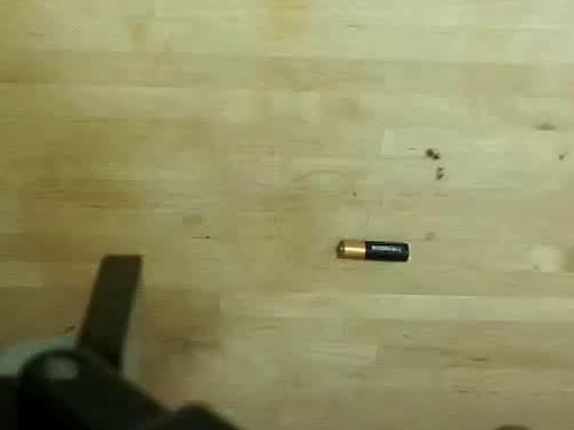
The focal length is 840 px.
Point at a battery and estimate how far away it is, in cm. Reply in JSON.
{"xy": [374, 249], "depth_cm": 62.0}
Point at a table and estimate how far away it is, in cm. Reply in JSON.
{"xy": [214, 72], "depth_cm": 55.2}
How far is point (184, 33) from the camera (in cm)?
53.9
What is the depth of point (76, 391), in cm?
11.0
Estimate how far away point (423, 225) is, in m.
0.61
